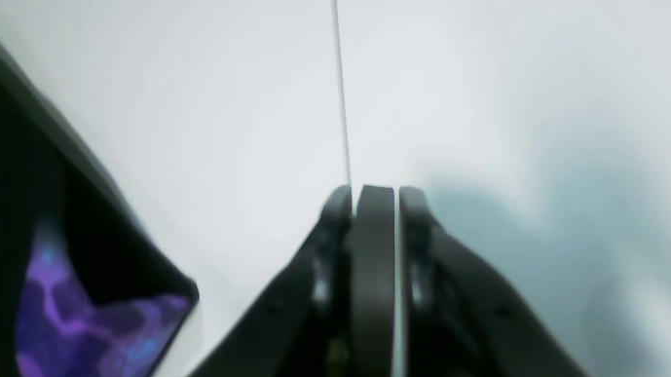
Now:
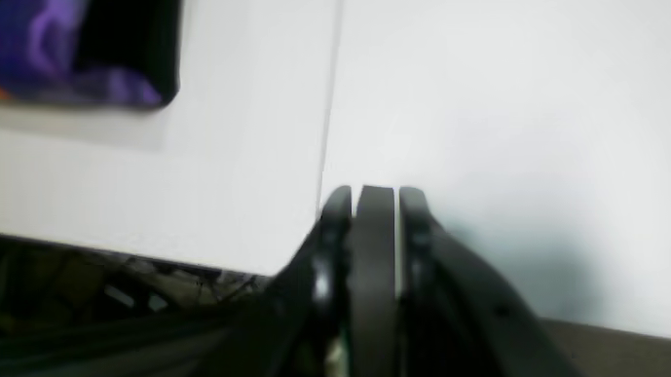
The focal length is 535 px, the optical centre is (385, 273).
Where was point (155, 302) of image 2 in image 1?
out of view
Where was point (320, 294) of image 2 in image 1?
on the gripper
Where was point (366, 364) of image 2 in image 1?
on the gripper
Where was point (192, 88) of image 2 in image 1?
out of view
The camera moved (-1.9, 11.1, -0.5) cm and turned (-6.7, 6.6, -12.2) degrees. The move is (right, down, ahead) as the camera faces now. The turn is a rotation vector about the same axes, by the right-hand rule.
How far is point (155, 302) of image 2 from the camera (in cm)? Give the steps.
In image 1: out of view, so can't triangulate
Depth by eye ~ 105.0 cm
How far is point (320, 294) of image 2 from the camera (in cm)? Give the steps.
In image 1: it moves with the camera, so can't triangulate
Depth by eye ~ 8.9 cm
